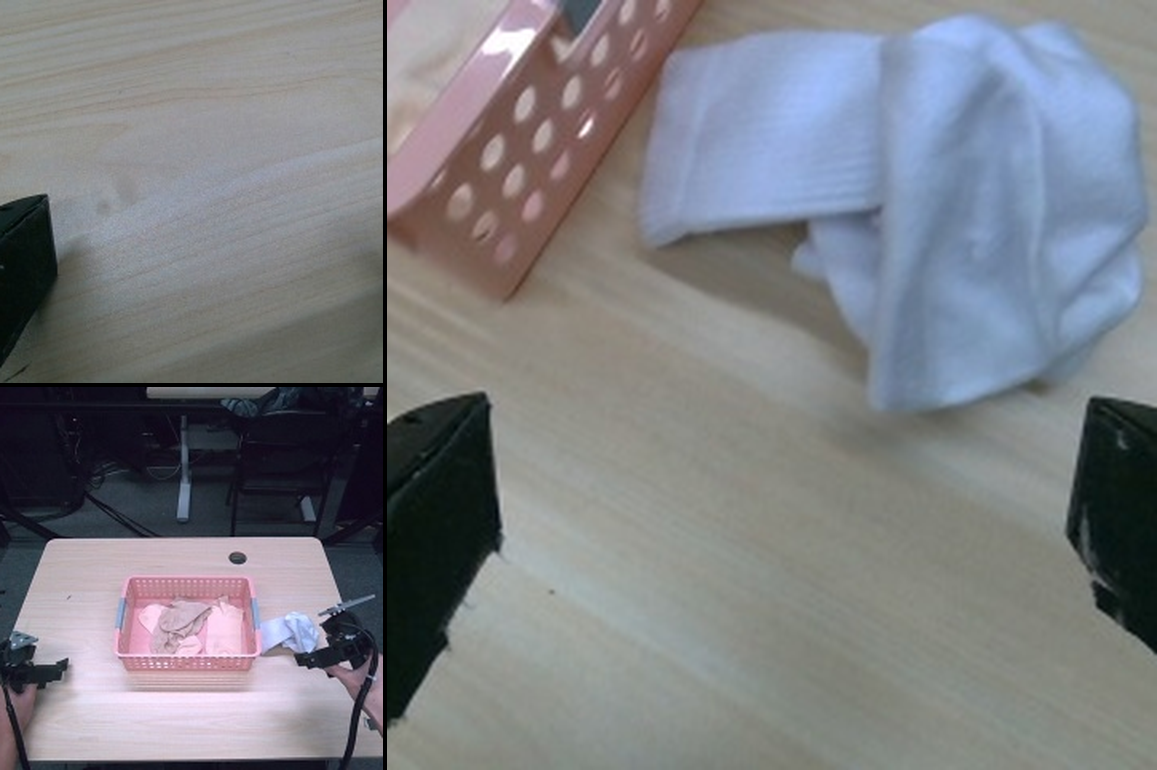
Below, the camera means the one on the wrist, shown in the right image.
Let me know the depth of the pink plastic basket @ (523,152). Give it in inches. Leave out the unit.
7.1
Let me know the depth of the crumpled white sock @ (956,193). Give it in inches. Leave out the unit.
6.6
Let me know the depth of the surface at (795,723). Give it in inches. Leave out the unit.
7.5
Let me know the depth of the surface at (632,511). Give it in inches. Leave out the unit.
8.0
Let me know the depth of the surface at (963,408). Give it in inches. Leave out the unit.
8.1
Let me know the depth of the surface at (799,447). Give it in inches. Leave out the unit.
8.1
